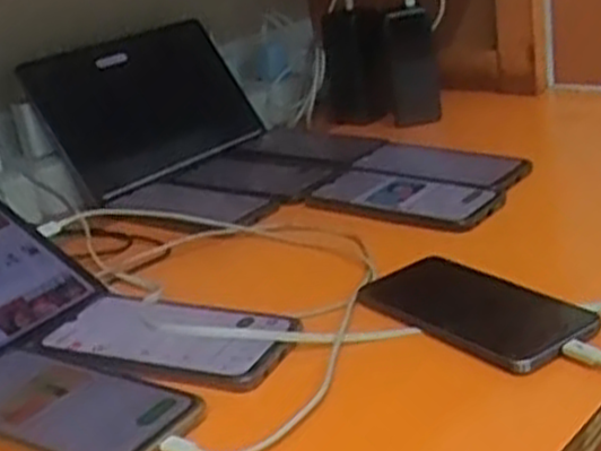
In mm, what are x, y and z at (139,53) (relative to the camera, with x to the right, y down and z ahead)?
(-168, -180, 966)

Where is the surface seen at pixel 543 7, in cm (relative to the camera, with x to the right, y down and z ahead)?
(28.1, -25.2, 103.0)

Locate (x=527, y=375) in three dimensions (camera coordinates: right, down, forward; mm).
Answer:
(128, 85, 505)

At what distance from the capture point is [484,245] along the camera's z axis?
4.723 feet

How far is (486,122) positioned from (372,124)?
0.218 meters

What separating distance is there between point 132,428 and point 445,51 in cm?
76.6

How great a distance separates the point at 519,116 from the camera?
1135 millimetres

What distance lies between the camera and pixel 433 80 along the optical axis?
3.244ft

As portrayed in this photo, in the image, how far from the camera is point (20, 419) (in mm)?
535

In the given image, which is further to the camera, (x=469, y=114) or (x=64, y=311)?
(x=469, y=114)

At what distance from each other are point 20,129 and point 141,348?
390 mm

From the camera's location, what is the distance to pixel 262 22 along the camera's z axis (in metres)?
1.102

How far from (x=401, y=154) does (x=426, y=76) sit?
11.0cm

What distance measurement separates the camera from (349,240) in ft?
2.372

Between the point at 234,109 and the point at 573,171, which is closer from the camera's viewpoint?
the point at 234,109

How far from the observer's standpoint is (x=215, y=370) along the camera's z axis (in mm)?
561

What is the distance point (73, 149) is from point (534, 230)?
742 millimetres

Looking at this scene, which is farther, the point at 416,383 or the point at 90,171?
the point at 90,171

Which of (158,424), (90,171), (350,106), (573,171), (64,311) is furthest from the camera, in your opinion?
(573,171)

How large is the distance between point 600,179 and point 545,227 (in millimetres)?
193

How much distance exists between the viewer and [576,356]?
1.685ft

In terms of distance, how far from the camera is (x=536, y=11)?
1.024 m

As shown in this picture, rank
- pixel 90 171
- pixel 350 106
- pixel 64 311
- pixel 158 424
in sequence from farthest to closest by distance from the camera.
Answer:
pixel 350 106 → pixel 90 171 → pixel 64 311 → pixel 158 424
